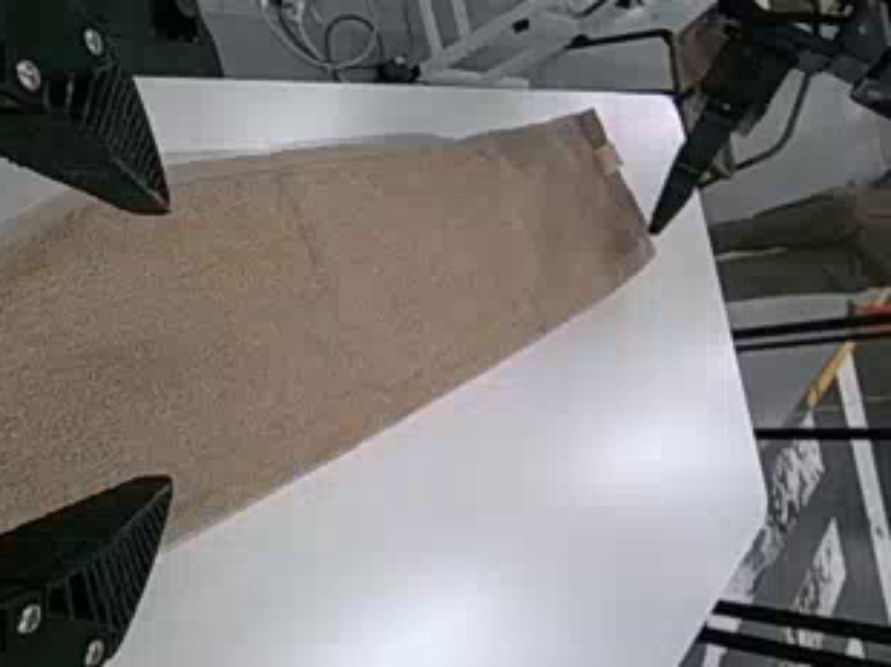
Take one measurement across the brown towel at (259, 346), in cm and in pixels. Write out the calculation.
Physical size ~ 17.4 cm
Opposite edges: (212, 166), (294, 477)
Size in the image = sqrt((294 - 212)**2 + (477 - 166)**2) = 322 px
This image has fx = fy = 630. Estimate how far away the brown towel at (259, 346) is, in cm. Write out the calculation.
Depth = focal length * physical size / size in the image = 630 * 17.4 / 322 = 34.0 cm
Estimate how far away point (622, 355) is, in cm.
63.2
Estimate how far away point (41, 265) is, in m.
0.27
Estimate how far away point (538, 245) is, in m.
0.53
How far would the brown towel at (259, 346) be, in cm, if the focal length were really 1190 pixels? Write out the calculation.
Depth = focal length * physical size / size in the image = 1190 * 17.4 / 322 = 64.3 cm
